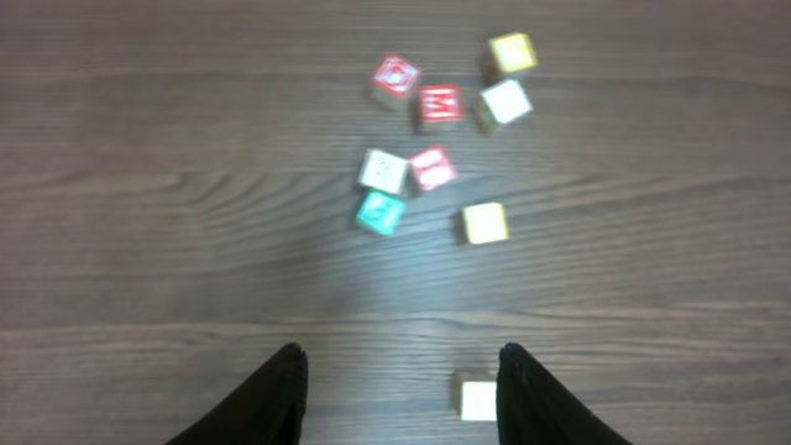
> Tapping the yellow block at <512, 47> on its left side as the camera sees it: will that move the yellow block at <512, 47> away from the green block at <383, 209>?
yes
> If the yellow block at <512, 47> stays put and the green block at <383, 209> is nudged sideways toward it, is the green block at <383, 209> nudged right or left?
right
